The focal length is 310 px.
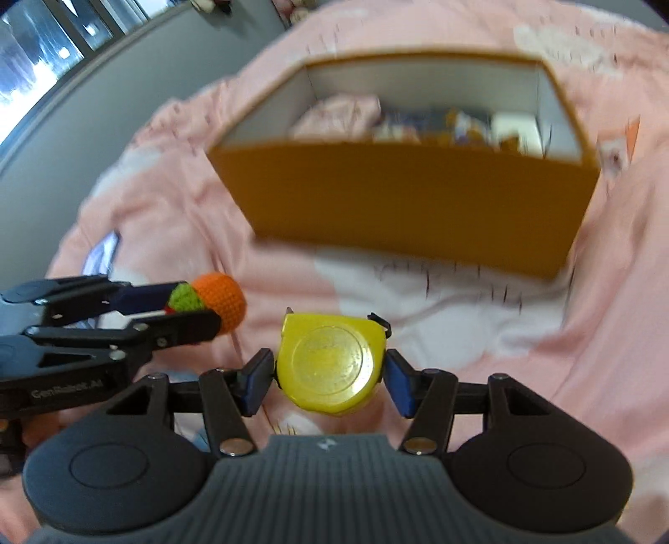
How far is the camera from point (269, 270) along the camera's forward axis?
29.5 cm

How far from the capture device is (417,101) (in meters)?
0.333

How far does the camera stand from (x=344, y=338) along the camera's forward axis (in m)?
0.133

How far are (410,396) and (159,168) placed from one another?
16.86 inches

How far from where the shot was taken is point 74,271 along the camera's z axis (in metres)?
0.327

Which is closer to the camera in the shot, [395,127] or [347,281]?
[347,281]

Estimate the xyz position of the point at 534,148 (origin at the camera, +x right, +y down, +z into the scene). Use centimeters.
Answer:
(21.1, -13.7, 24.9)

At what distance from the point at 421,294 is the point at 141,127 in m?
1.525

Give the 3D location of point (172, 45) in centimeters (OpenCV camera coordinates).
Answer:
(-79.9, -121.4, 111.8)

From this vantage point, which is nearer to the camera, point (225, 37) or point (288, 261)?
point (288, 261)

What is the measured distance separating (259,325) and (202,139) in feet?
1.456

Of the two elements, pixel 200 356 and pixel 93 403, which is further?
pixel 200 356

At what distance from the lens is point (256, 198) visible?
0.269 meters

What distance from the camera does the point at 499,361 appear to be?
0.208 m

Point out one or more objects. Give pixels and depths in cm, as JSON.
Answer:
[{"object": "yellow tape measure", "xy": [333, 362], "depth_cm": 12.9}, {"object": "crocheted toy", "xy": [213, 299], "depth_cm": 17.6}]

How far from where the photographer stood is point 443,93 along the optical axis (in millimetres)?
308

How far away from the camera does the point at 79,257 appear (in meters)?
0.339

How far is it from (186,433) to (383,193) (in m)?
0.245
